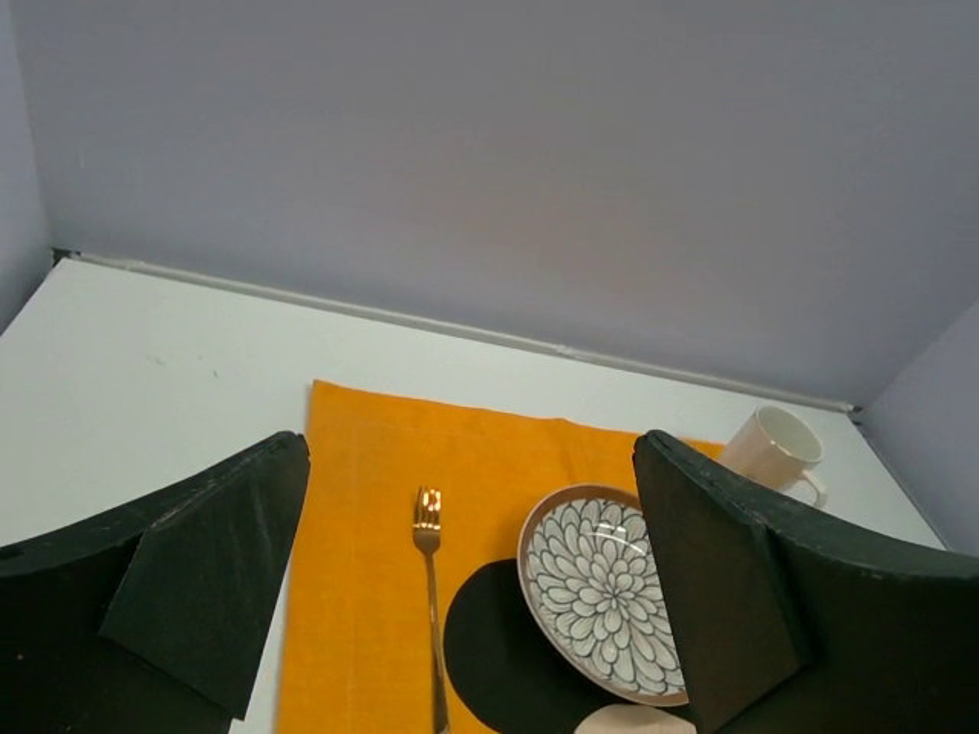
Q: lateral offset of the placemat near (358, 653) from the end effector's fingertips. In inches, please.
3.7 inches to the left

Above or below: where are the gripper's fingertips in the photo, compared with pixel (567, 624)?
Above

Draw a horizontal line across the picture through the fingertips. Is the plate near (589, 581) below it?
Yes

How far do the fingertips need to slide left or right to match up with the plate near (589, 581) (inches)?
3.7 inches to the right

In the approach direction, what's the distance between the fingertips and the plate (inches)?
About 4.5 inches

